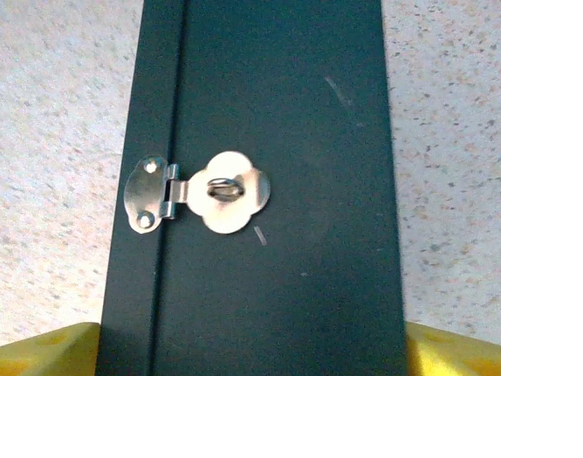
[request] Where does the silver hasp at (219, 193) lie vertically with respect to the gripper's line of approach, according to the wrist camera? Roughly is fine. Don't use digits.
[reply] Thirty-seven millimetres up
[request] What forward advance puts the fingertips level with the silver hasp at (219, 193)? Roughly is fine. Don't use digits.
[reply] Fourteen millimetres
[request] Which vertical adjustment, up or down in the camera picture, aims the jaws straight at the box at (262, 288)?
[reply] Up
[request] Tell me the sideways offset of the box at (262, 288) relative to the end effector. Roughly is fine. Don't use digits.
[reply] Five millimetres to the right
